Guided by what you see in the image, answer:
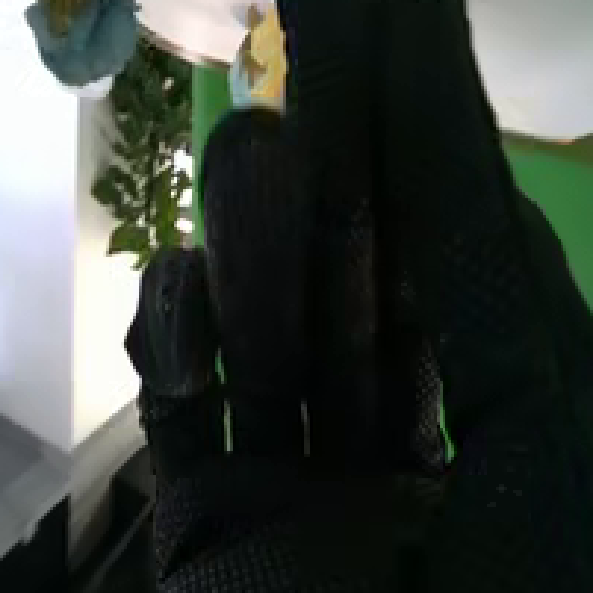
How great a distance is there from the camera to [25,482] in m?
2.66

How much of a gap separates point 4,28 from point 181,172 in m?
1.30

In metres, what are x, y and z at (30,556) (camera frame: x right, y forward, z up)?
(-1.948, 2.477, -1.071)

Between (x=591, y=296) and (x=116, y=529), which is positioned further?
(x=116, y=529)

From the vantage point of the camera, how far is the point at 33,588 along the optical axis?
2.51 metres

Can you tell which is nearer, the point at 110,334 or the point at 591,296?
the point at 591,296

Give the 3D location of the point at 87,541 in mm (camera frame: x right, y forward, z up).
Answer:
(-1798, 2887, -1182)

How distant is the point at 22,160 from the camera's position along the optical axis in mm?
2493

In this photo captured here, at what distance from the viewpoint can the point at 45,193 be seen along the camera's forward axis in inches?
98.30

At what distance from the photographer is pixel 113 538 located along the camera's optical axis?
3075mm

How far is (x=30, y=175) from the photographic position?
249.8cm

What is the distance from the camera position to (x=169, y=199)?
275.7 centimetres

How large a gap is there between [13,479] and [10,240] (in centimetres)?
105.4

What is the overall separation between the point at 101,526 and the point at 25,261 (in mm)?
1435

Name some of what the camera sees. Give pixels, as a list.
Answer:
- blue flower (87, 22)
- yellow bloom (266, 57)

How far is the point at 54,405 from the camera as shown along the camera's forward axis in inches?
107.09

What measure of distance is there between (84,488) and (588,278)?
3.40 metres
